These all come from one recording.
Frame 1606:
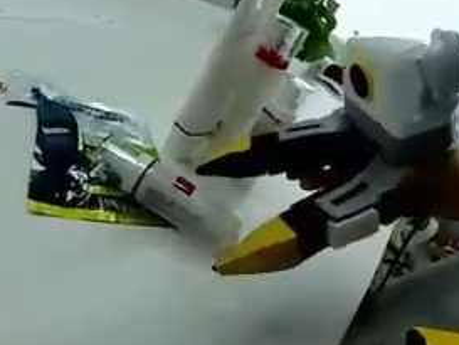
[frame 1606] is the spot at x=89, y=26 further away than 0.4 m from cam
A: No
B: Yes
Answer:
B
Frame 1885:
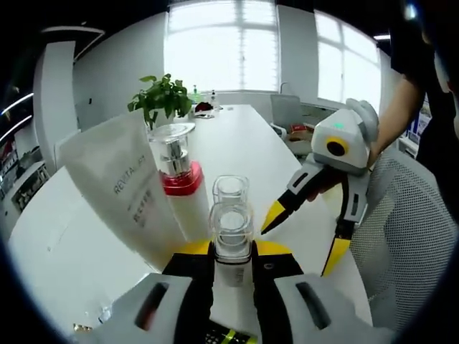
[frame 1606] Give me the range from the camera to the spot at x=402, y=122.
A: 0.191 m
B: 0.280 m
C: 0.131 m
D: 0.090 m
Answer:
A
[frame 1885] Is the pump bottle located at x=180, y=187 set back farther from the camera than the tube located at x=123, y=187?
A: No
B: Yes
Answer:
B
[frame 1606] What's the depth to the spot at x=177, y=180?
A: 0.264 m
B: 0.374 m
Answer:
A
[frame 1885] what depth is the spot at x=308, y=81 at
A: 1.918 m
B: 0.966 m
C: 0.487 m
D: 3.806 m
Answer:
A
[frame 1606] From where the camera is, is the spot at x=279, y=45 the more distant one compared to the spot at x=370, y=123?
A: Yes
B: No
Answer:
A
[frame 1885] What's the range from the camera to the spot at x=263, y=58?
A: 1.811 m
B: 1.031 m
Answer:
A
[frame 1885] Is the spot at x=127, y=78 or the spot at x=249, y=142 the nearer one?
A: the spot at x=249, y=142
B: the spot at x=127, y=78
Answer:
A
